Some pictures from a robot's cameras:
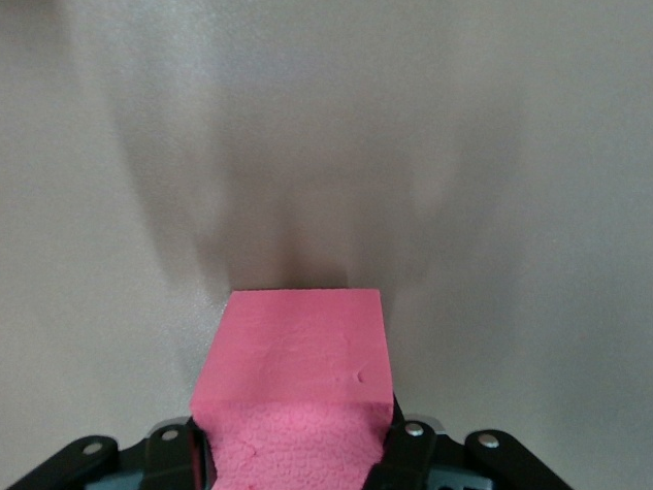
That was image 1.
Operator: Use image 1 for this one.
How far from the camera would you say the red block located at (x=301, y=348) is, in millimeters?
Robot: 123 mm
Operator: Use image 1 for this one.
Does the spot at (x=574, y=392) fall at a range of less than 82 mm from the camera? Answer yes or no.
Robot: no
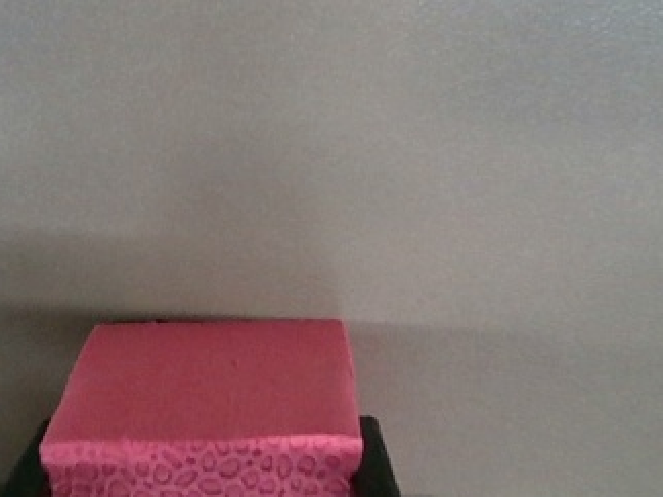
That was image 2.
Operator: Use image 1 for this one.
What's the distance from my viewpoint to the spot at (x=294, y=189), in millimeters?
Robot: 151 mm
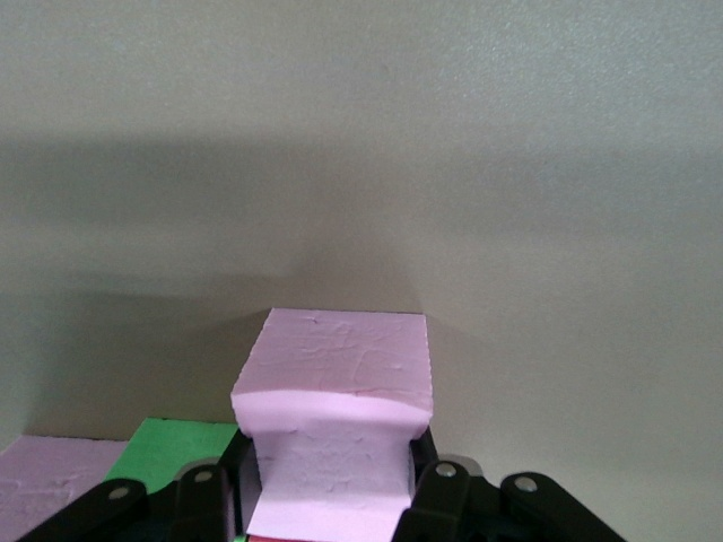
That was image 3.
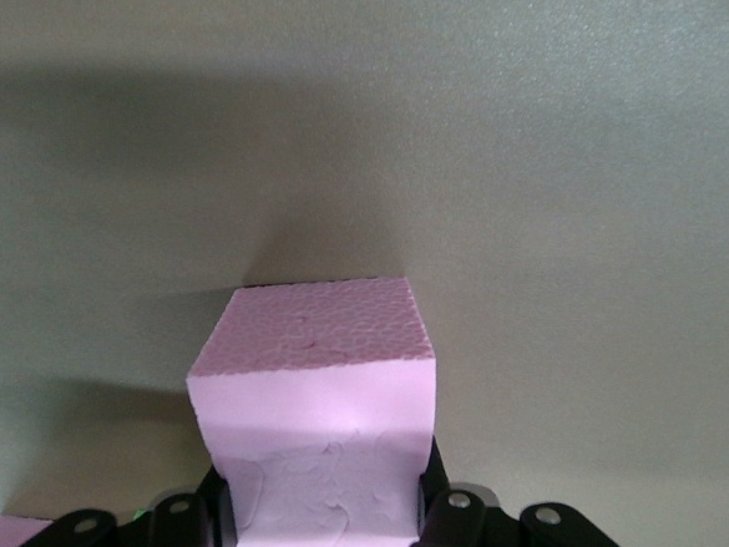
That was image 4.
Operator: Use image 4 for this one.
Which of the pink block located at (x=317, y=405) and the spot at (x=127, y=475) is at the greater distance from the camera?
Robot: the spot at (x=127, y=475)
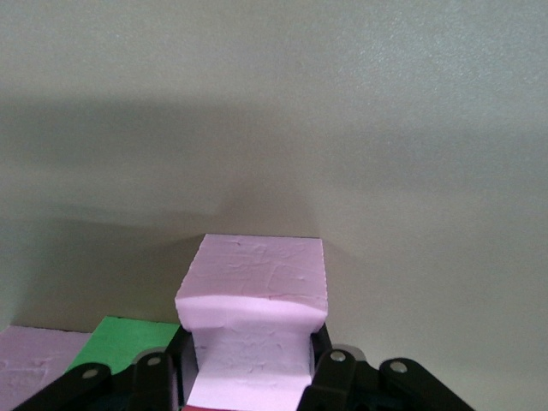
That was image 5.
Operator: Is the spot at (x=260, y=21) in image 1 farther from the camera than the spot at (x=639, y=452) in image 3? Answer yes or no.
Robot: no
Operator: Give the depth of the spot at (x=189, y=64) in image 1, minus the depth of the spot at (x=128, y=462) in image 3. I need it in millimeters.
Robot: -48 mm
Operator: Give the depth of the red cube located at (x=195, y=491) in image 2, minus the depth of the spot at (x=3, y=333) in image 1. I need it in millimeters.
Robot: -21 mm
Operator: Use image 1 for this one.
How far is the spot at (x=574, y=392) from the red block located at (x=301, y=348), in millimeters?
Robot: 163 mm
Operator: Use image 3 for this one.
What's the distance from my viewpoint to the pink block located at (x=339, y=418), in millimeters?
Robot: 129 mm
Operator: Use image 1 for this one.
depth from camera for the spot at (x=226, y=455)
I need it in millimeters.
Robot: 113 mm
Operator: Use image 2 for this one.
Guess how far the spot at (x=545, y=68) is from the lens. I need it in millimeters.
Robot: 170 mm
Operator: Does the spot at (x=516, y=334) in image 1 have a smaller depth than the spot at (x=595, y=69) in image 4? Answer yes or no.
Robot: no
